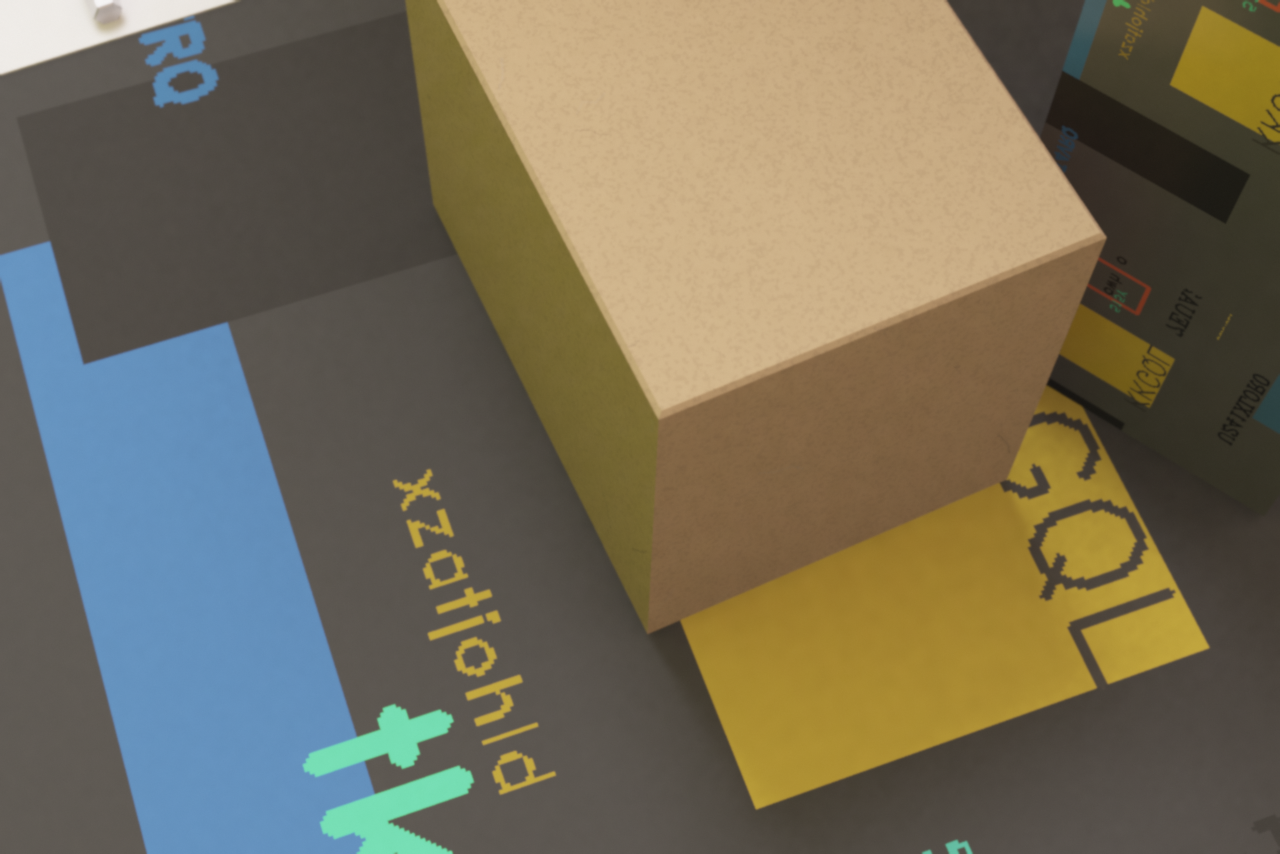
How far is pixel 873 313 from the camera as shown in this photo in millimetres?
287

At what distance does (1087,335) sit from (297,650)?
0.152m

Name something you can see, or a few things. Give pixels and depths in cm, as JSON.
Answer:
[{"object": "box", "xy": [752, 264], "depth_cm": 29.1}]

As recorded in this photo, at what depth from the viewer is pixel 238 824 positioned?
1.103 ft

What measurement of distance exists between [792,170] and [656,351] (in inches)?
1.49

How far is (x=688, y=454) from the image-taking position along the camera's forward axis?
11.58 inches

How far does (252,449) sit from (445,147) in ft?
0.221

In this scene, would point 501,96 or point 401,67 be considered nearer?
point 501,96

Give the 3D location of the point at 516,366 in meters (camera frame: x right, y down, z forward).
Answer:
(-0.023, -0.011, 0.375)

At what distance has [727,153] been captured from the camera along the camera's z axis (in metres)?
0.300

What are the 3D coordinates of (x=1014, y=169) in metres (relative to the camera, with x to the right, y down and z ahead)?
(0.057, -0.039, 0.299)

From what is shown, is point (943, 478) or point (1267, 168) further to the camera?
point (943, 478)

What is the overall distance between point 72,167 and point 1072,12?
21.0 cm

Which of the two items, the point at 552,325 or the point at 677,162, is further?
the point at 552,325

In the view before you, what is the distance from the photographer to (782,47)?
0.309 m

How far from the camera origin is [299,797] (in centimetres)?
33.9

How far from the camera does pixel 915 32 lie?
31.1 centimetres

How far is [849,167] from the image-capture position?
0.299m
